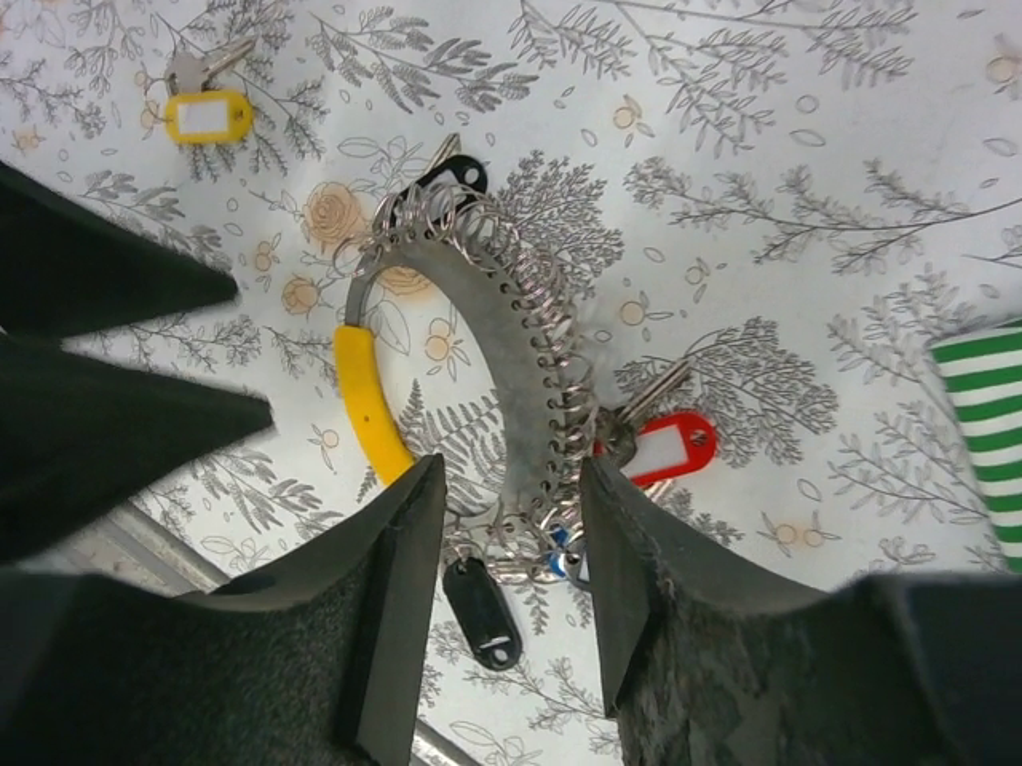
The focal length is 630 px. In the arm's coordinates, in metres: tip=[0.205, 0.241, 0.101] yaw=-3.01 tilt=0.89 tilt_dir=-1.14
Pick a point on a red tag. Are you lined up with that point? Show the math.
Red tag: at (676, 446)
Spot straight below the gripper: (598, 432)
Gap right in the image ≈ 0.028 m
Gap up in the image ≈ -0.005 m
Image right, in the arm's axes = (cos(yaw), sin(yaw)) = (cos(-3.01), sin(-3.01)) = (-0.991, -0.131)
Image up, in the arm's axes = (-sin(yaw), cos(yaw)) = (0.131, -0.991)
Move = gap right · image right + gap up · image up = 0.028 · (-0.991, -0.131) + (-0.005) · (0.131, -0.991) = (-0.028, 0.001) m
Target = tip + move = (0.205, 0.241) + (-0.028, 0.001) = (0.177, 0.242) m
Length of the move = √((-0.028)² + 0.001²) = 0.028 m
Lined up (within 0.02 m)? 0.028 ≥ 0.02, so no
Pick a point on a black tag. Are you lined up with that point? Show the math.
Black tag: at (473, 594)
Spot straight below the gripper: (598, 432)
Gap right in the image ≈ -0.052 m
Gap up in the image ≈ -0.068 m
Image right, in the arm's axes = (cos(yaw), sin(yaw)) = (cos(-3.01), sin(-3.01)) = (-0.991, -0.131)
Image up, in the arm's axes = (-sin(yaw), cos(yaw)) = (0.131, -0.991)
Move = gap right · image right + gap up · image up = -0.052 · (-0.991, -0.131) + (-0.068) · (0.131, -0.991) = (0.043, 0.074) m
Target = tip + move = (0.205, 0.241) + (0.043, 0.074) = (0.248, 0.315) m
Length of the move = √(0.043² + 0.074²) = 0.086 m
Lined up (within 0.02 m)? 0.086 ≥ 0.02, so no
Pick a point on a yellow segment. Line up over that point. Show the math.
Yellow segment: at (368, 407)
Spot straight below the gripper: (598, 432)
Gap right in the image ≈ -0.100 m
Gap up in the image ≈ 0.007 m
Image right, in the arm's axes = (cos(yaw), sin(yaw)) = (cos(-3.01), sin(-3.01)) = (-0.991, -0.131)
Image up, in the arm's axes = (-sin(yaw), cos(yaw)) = (0.131, -0.991)
Move = gap right · image right + gap up · image up = -0.100 · (-0.991, -0.131) + 0.007 · (0.131, -0.991) = (0.100, 0.006) m
Target = tip + move = (0.205, 0.241) + (0.100, 0.006) = (0.305, 0.247) m
Length of the move = √(0.100² + 0.006²) = 0.100 m
Already lined up (within 0.02 m)? 0.100 ≥ 0.02, so no
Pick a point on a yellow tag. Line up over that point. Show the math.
Yellow tag: at (211, 115)
Spot straight below the gripper: (598, 432)
Gap right in the image ≈ -0.183 m
Gap up in the image ≈ 0.142 m
Image right, in the arm's axes = (cos(yaw), sin(yaw)) = (cos(-3.01), sin(-3.01)) = (-0.991, -0.131)
Image up, in the arm's axes = (-sin(yaw), cos(yaw)) = (0.131, -0.991)
Move = gap right · image right + gap up · image up = -0.183 · (-0.991, -0.131) + 0.142 · (0.131, -0.991) = (0.200, -0.117) m
Target = tip + move = (0.205, 0.241) + (0.200, -0.117) = (0.405, 0.124) m
Length of the move = √(0.200² + (-0.117)²) = 0.232 m
Already lined up (within 0.02 m)? 0.232 ≥ 0.02, so no
